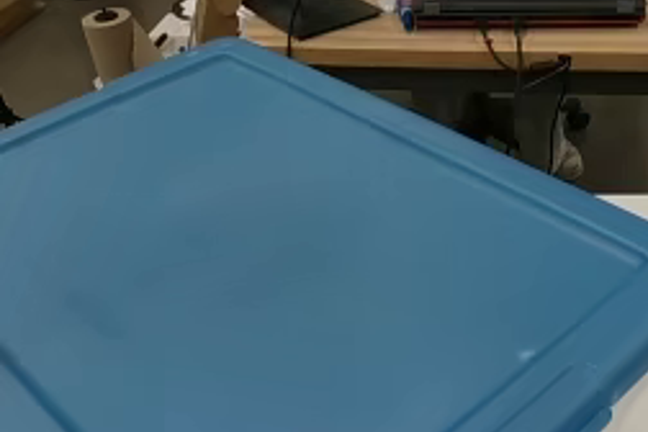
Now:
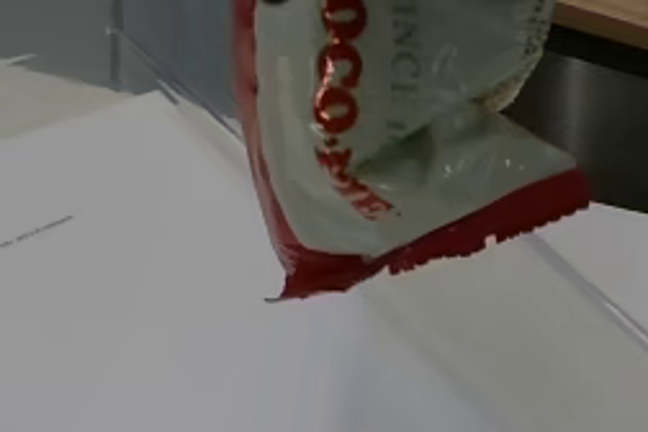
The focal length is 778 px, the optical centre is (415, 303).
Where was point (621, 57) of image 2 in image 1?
out of view
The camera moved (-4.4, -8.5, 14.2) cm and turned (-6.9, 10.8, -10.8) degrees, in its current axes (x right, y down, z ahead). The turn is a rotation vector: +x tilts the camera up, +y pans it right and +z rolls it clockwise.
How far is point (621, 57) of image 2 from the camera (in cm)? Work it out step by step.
In image 1: out of view, so can't triangulate
Depth: about 105.9 cm
